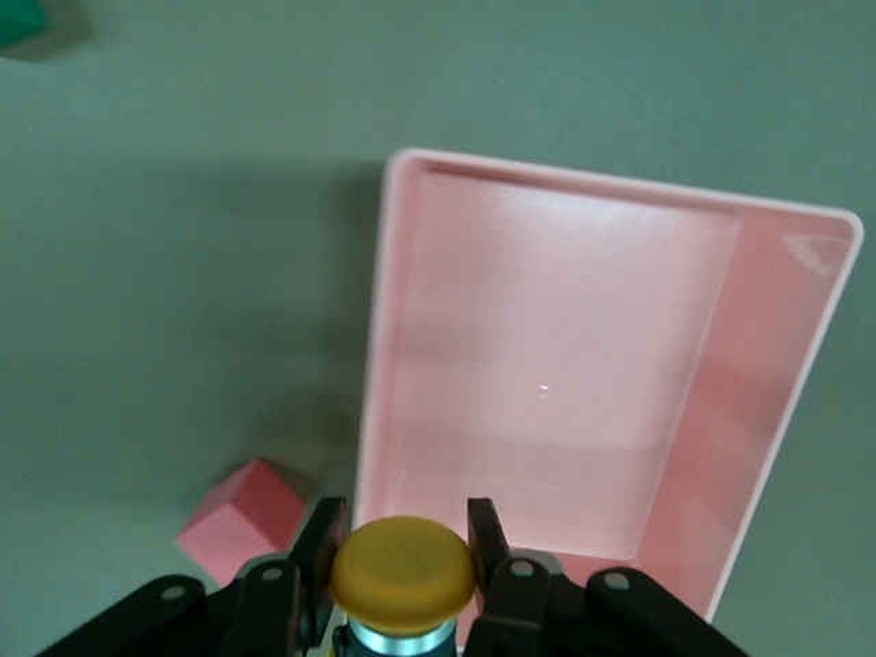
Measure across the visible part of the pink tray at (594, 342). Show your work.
Physical size ≈ 24.0 cm
Opposite edges: (369, 354), (789, 416)
Size in pixels = √((789 − 369)² + (416 − 354)²) = 425 px
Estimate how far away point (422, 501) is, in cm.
44.0
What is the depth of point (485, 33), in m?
0.327
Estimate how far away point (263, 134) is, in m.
0.353
